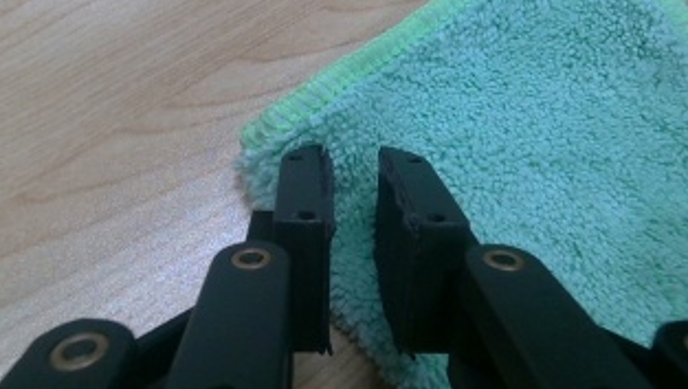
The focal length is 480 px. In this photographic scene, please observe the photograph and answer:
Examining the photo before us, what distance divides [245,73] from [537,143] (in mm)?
74

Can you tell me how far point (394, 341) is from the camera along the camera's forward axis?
3.32 inches

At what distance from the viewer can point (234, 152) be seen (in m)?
0.115

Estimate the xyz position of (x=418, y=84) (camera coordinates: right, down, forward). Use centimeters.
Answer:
(1.7, -2.5, 11.0)

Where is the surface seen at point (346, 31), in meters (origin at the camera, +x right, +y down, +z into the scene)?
(0.000, -0.046, 0.134)

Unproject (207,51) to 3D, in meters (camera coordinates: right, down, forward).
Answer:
(-0.036, -0.038, 0.124)

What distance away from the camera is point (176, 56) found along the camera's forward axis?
0.122m

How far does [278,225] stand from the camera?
7.2 cm

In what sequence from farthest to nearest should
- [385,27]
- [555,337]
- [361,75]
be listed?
1. [385,27]
2. [361,75]
3. [555,337]

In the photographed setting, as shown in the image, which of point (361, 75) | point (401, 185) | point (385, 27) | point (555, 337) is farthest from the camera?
point (385, 27)

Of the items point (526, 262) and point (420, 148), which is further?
point (420, 148)

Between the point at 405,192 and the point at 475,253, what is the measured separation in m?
0.017

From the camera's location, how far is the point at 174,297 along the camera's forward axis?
101 millimetres

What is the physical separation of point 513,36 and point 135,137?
9.7 centimetres

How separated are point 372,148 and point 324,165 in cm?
1.7

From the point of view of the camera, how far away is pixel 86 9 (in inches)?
4.80

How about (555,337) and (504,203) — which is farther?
(504,203)

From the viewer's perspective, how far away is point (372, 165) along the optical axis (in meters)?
0.104

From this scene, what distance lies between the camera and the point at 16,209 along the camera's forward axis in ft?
0.333

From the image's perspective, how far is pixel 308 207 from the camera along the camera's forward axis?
7.6cm

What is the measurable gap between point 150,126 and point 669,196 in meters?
0.124

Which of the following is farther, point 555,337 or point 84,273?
point 84,273

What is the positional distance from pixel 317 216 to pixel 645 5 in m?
0.111
